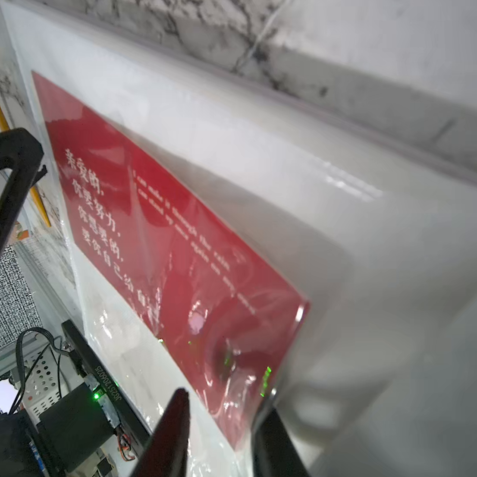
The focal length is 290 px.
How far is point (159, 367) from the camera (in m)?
0.16
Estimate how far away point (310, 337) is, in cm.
7.6
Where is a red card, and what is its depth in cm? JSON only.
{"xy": [214, 302], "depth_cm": 9.6}
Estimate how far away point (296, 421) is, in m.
0.09
